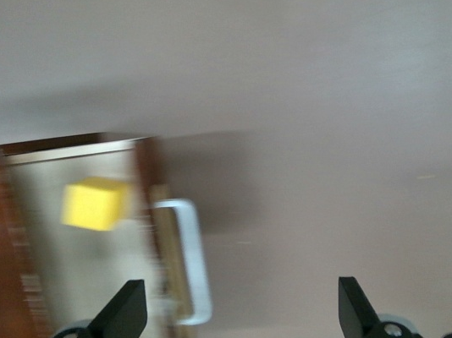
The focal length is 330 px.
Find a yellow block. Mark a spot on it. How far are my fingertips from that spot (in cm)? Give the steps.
Where the fingertips would meet: pixel (242, 284), depth ≈ 16.4 cm
Yellow block: pixel (96, 199), depth ≈ 38.5 cm
Ahead = object depth - fingertip depth = 38.5 - 16.4 = 22.1 cm
Right of the fingertips ≈ -18.8 cm
Down from the fingertips ≈ -1.9 cm
Distance = √(ahead² + right² + down²) = √(22.1² + (-18.8)² + (-1.9)²) = 29.1 cm
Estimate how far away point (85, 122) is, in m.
0.535
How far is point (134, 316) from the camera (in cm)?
13.6
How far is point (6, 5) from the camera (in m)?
0.512
